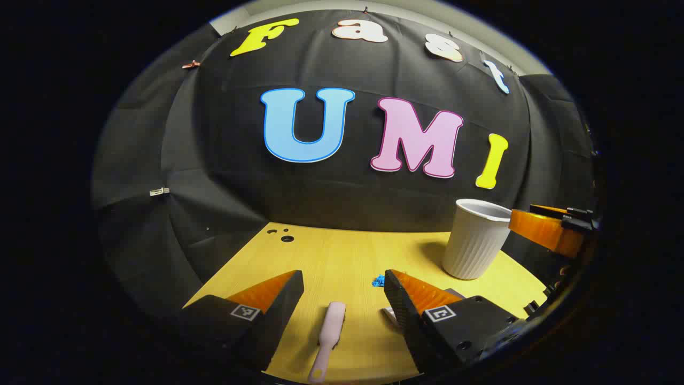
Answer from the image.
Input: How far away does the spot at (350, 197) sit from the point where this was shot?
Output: 646 mm.
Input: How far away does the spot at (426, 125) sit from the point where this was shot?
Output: 502 mm.
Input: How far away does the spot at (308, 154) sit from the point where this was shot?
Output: 561 mm.
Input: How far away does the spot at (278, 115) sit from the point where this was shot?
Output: 489 mm.
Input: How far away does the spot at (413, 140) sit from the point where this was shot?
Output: 535 mm.
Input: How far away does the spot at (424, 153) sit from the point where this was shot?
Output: 555 mm.
